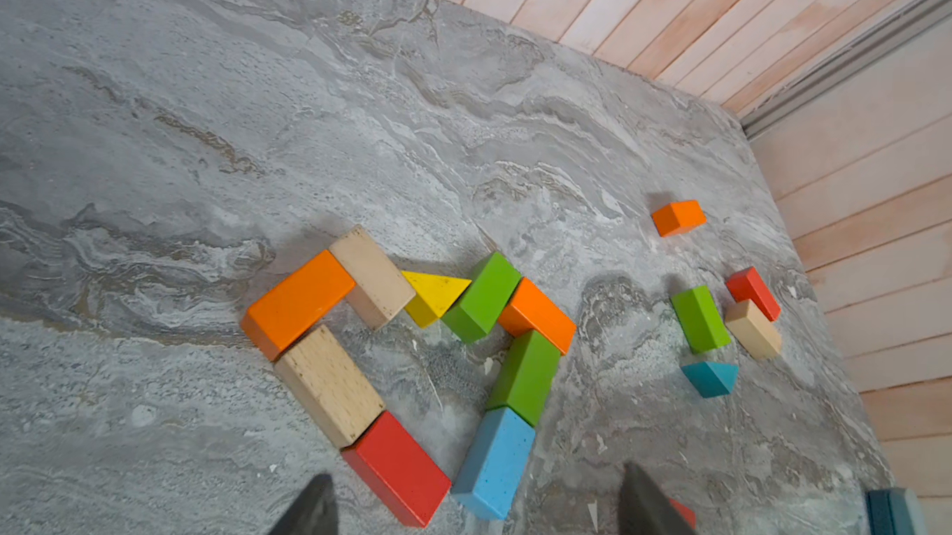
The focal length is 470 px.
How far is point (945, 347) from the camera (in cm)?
63.3
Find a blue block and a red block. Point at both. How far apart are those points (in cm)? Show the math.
Blue block: at (501, 445), depth ≈ 30.4 cm
Red block: at (403, 477), depth ≈ 26.6 cm
Offset across the image ≈ 5.7 cm
Depth offset = 30.4 − 26.6 = 3.8 cm
Distance = √(offset across the image² + depth offset²) = √(5.7² + 3.8²) = 6.9 cm
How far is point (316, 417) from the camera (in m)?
0.269
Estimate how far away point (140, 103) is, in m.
0.299
